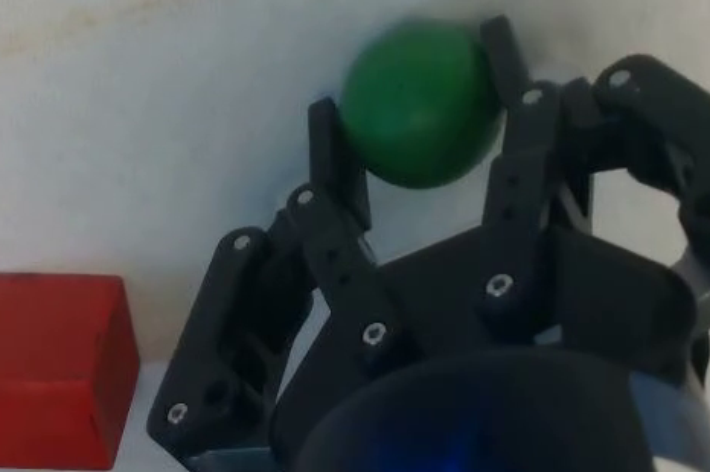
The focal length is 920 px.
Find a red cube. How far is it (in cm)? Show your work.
Position in the image: (40, 369)
Endpoints: (35, 468), (40, 274)
Span in pixels = sqrt((40 - 35)^2 + (468 - 274)^2) = 194 px
True span: about 6.6 cm
Distance = focal length * true span / span in pixels = 920 * 6.6 / 194 = 31.3 cm
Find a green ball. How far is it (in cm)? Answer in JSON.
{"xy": [439, 72], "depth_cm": 22.7}
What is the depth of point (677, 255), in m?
0.306
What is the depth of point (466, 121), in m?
0.228
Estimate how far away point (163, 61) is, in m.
0.267
